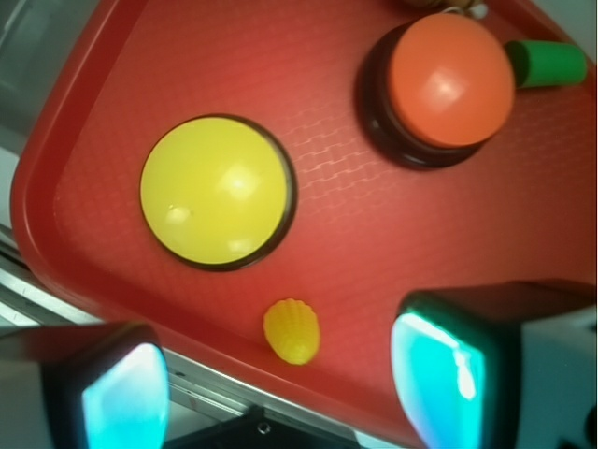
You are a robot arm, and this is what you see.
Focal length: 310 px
[request] What's the camera depth reading for the surface at (392, 210)? Answer in a sentence.
[reply] From the lens, the surface at (392, 210) is about 7.4 inches away.
[request] Which one's further back, the surface at (70, 170) or the surface at (206, 147)? Answer in a sentence.
[reply] Between the surface at (70, 170) and the surface at (206, 147), the greater distance from the camera belongs to the surface at (70, 170).
[request] Say how far the surface at (70, 170) is from the surface at (26, 104). Answer in a sentence.
[reply] The distance of the surface at (70, 170) from the surface at (26, 104) is about 2.1 inches.
[request] What is the direct line distance between the surface at (206, 147) and the surface at (433, 183)? Answer in a sentence.
[reply] In the real scene, the surface at (206, 147) and the surface at (433, 183) are separated by 5.4 inches, point to point.
